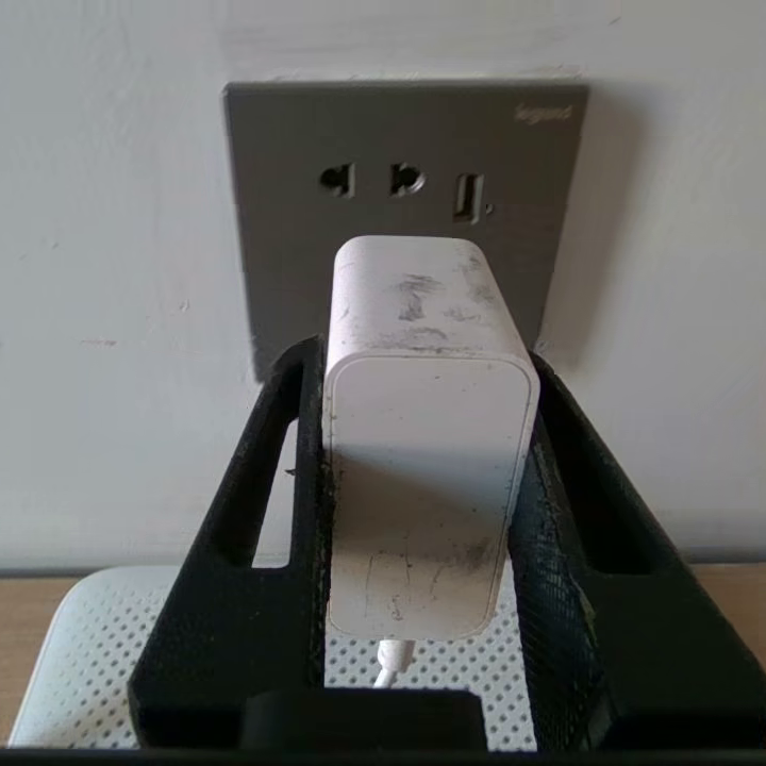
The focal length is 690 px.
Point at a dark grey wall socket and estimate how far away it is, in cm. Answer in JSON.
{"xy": [366, 157], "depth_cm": 17.2}
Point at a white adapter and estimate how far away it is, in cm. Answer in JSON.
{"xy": [432, 379], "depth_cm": 8.8}
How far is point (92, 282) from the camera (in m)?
0.20
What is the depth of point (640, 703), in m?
0.06
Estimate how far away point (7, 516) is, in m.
0.26
